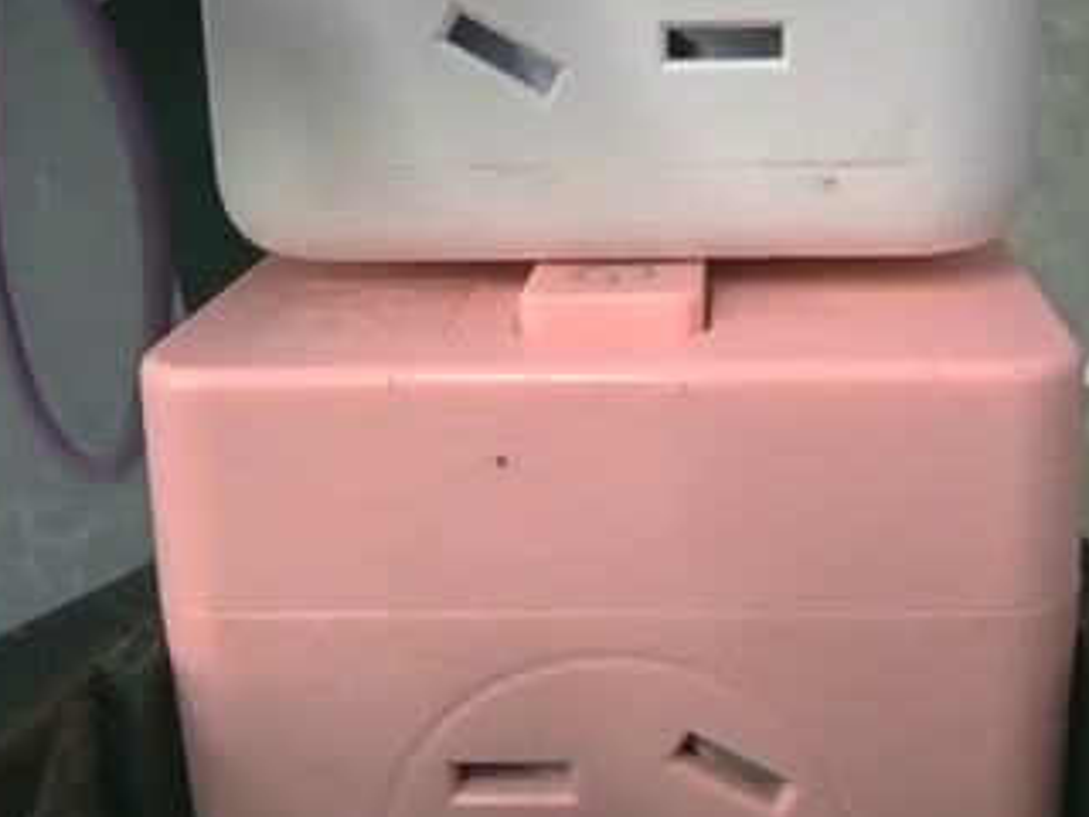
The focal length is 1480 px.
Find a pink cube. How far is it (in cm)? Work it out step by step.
Location: (621, 522)
Endpoints: (182, 694), (1063, 694)
Apparent size = 1063 - 182 = 881 px
Physical size ≈ 5.7 cm
Depth = focal length * physical size / apparent size = 1480 * 5.7 / 881 = 9.6 cm
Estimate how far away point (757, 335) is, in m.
0.09
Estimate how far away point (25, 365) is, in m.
0.45
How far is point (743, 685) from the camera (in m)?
0.09
